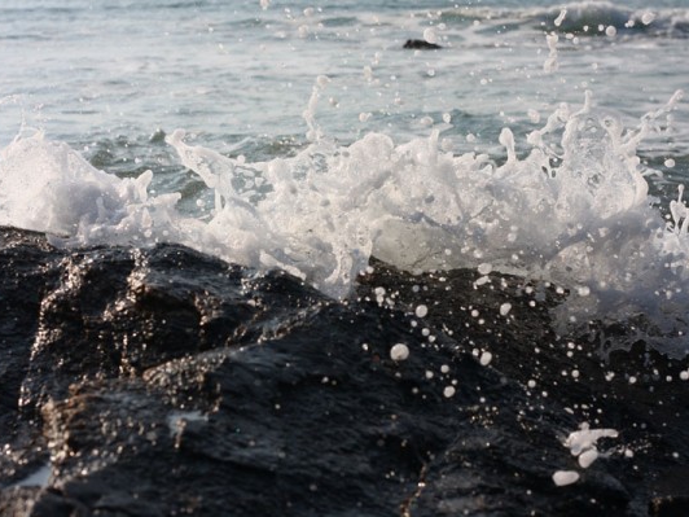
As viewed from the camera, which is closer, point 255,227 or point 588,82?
point 255,227

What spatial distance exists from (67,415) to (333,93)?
772 cm

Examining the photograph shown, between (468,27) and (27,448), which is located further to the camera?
(468,27)

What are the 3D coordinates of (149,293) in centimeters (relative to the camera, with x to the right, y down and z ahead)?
(-58, 10, 285)

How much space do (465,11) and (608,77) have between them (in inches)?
324

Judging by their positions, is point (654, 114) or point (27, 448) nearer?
point (27, 448)

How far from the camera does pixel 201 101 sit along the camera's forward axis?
941 centimetres

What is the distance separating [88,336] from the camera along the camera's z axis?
110 inches

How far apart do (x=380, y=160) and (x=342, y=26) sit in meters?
13.4

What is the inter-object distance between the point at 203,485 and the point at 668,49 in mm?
13268

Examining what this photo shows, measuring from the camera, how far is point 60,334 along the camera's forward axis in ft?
9.28

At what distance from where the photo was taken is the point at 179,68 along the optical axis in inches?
465

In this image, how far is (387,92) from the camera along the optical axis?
390 inches

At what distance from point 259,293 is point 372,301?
1.12ft

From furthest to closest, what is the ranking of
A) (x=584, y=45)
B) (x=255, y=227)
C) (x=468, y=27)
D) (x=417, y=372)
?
(x=468, y=27)
(x=584, y=45)
(x=255, y=227)
(x=417, y=372)

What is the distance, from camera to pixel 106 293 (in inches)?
116

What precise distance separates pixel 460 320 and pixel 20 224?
190 cm

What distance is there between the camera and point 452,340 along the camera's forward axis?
2.98m

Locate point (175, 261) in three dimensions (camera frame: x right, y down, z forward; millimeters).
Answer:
(-534, 8, 3050)

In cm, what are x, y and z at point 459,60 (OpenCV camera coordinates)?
(152, -262, 1280)

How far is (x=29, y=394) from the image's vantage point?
2619mm

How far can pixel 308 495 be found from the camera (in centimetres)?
218

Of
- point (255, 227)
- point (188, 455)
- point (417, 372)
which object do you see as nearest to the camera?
point (188, 455)
